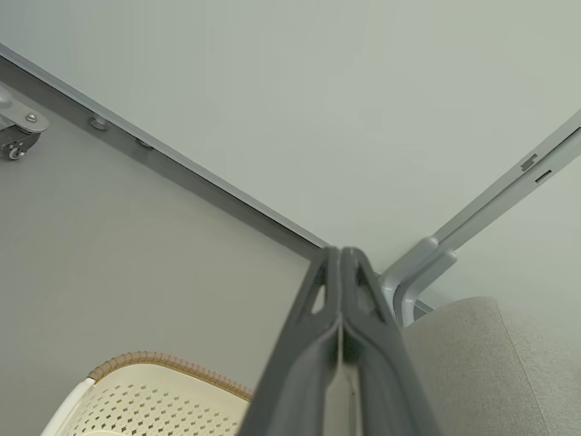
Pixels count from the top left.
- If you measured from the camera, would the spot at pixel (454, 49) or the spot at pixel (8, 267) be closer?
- the spot at pixel (8, 267)
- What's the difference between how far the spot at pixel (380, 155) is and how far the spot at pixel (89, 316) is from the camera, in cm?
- Roughly 19.6 centimetres farther from the camera.
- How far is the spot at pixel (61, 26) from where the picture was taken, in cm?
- About 69.7 centimetres.
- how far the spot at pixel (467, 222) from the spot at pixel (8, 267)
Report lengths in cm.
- I get 80.5 centimetres.
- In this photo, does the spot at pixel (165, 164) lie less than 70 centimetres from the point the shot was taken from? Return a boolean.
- false
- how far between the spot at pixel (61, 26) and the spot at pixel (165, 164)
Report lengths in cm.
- The distance is about 29.6 centimetres.
